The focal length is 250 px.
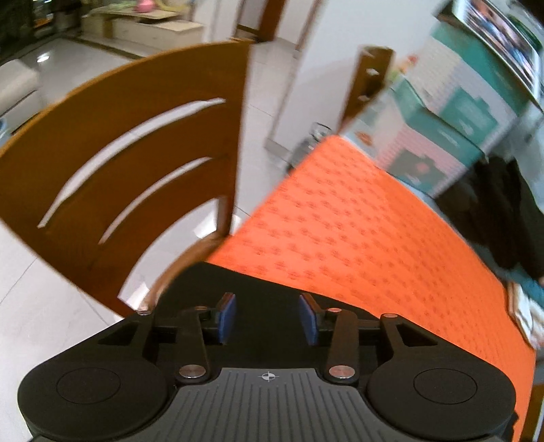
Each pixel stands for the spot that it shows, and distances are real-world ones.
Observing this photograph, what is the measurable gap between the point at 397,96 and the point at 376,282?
326 mm

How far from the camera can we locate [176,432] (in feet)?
0.121

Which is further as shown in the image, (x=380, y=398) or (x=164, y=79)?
(x=164, y=79)

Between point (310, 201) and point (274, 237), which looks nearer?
point (274, 237)

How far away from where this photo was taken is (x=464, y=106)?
26.9 centimetres

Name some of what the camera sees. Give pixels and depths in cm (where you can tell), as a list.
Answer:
- wooden chair (119,163): 32.2 cm
- black garment (238,282)

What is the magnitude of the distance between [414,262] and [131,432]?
1.253 ft

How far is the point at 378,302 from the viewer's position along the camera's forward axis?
11.18 inches

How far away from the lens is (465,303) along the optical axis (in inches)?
12.75

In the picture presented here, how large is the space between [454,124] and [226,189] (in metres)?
0.479

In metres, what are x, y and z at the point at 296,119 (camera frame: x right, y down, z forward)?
(0.140, -0.614, 1.262)

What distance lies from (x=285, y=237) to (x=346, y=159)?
19.7 cm

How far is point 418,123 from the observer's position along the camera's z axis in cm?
32.9

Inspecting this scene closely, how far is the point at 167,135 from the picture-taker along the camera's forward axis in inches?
14.60

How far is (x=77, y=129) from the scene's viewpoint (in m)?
0.223

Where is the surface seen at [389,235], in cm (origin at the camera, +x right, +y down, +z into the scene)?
(17.2, 0.2, 34.1)

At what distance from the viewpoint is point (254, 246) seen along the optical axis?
0.908 ft

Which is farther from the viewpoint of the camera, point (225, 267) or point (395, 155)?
point (395, 155)
